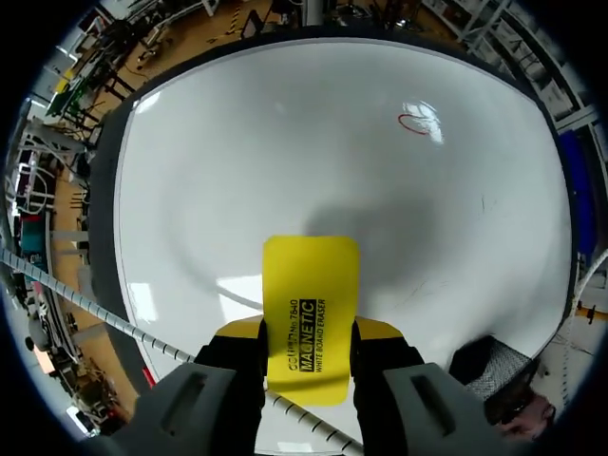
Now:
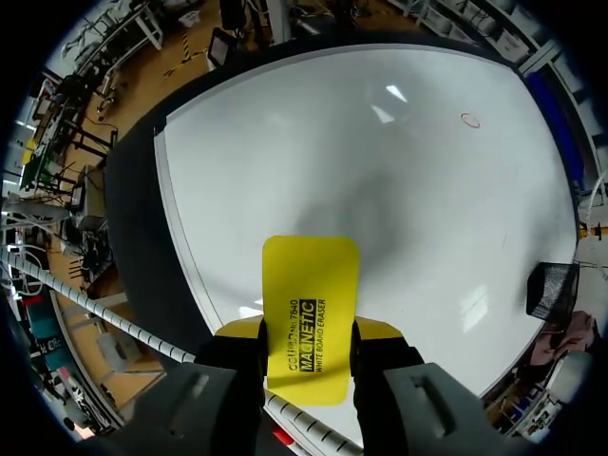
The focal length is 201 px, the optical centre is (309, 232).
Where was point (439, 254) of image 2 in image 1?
hidden
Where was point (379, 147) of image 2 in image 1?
[252, 141]
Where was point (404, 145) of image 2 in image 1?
[281, 140]
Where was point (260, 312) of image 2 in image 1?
[138, 257]
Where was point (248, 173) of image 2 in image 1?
[158, 153]
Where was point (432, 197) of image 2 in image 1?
[291, 200]
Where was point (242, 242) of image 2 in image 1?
[141, 203]
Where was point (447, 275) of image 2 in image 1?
hidden
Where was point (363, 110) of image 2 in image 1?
[258, 104]
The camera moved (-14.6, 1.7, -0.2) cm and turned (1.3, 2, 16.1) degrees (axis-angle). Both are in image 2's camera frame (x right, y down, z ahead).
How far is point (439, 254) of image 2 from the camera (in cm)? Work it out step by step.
Same point in image 1: hidden, so can't triangulate
Depth by eye ≈ 16.3 cm
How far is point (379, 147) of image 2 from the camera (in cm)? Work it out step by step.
Same point in image 1: (252, 141)
Lens distortion: too large to triangulate
Depth by eye ≈ 16.8 cm
